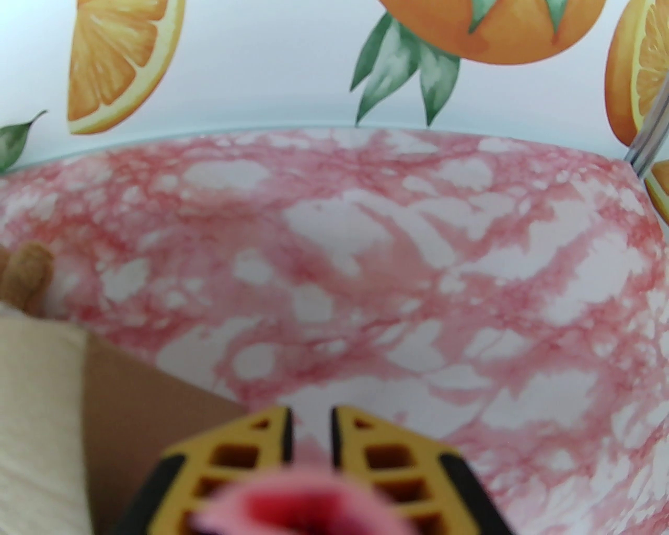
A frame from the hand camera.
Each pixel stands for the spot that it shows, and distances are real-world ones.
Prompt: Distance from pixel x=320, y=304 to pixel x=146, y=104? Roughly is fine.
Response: Approximately 30 centimetres.

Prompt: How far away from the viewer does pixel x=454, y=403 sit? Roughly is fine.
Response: Approximately 20 centimetres.

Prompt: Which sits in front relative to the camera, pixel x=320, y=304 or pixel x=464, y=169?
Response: Pixel x=320, y=304.

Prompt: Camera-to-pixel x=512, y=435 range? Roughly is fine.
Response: Approximately 18 centimetres.

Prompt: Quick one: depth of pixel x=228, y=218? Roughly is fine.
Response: Approximately 29 centimetres.

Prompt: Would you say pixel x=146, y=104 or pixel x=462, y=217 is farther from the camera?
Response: Pixel x=146, y=104.

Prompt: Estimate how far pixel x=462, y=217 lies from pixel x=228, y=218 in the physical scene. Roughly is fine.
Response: Approximately 20 centimetres.

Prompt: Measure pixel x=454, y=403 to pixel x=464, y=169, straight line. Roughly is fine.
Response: Approximately 21 centimetres.

